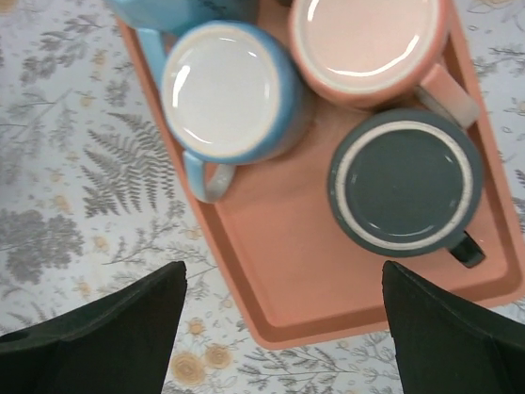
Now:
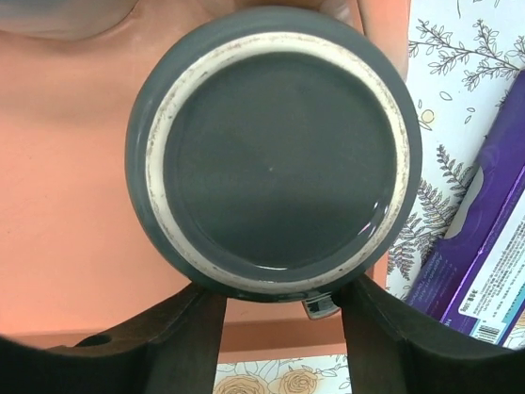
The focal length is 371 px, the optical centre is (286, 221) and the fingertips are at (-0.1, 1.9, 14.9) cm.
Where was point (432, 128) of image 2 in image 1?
out of view
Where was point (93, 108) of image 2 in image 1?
[303, 183]
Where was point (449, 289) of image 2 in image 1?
out of view
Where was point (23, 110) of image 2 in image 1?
[269, 196]
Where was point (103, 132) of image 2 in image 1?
[311, 193]
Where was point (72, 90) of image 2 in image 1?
[290, 177]
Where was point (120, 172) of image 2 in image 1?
[325, 212]
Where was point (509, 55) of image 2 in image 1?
out of view
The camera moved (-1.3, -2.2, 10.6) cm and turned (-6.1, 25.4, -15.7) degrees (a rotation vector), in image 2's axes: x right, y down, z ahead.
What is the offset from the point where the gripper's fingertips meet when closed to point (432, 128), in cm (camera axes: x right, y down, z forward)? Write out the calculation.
Match in image 1: out of view, so can't triangulate
Depth ≈ 20.8 cm
Right of the camera = (x − centre x) × depth ÷ focal length = (432 − 286) × 20.8 ÷ 371 = 8.2 cm
Down from the camera = (y − centre y) × depth ÷ focal length = (128 − 221) × 20.8 ÷ 371 = -5.2 cm
From the fingertips = (right, down, depth) − fingertips = (8.2, -5.2, 20.8) − (-0.1, 1.9, 14.9) = (8.3, -7.1, 5.9) cm
If I closed now, would that point be between the fingertips? no
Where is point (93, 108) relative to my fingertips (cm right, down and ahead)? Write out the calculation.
Match in image 1: (303, 183)
Lens distortion: small
Without the rotation = (303, 183) rotated by (6.1, -25.4, 15.7) degrees = (148, 120)
Disparity in x = 148 − 93 = 55 px
Pixels from centre = 148 − 286 = -138 px
Depth = (focal length × move right − pixels from centre × move ahead) ÷ disparity = (371 × (-1.3) − (-138) × 10.6) ÷ 55 = (-482.3 − (-1462.8)) ÷ 55 = 980.5 ÷ 55 = 17.8 cm
Right of the camera ≈ -9.4 cm
Down from the camera ≈ -5.5 cm
From the fingertips = (right, down, depth) − fingertips = (-9.4, -5.5, 17.8) − (-0.1, 1.9, 14.9) = (-9.3, -7.4, 2.9) cm
If I closed now, would that point be between the fingertips? no
